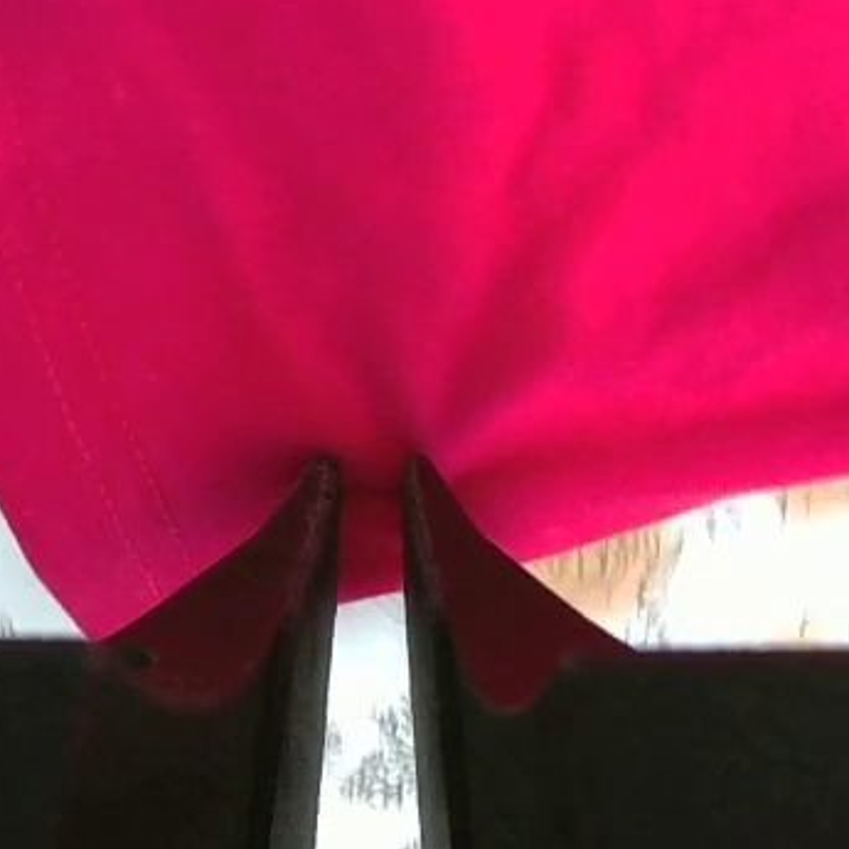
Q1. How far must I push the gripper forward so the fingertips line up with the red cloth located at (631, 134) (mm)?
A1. 23 millimetres

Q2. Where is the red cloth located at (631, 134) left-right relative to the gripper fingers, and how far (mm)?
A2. 35 millimetres to the right

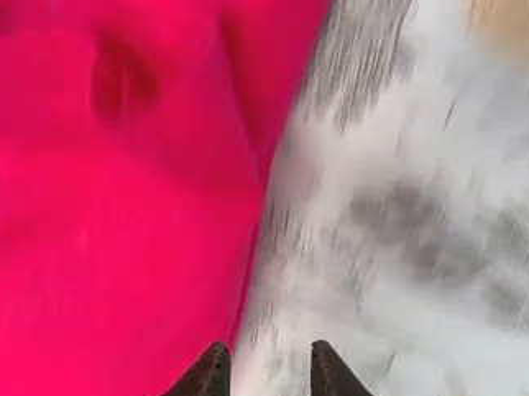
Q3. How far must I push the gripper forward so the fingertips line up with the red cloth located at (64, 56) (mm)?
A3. 111 millimetres

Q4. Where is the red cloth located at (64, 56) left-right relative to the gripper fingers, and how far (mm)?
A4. 69 millimetres to the left

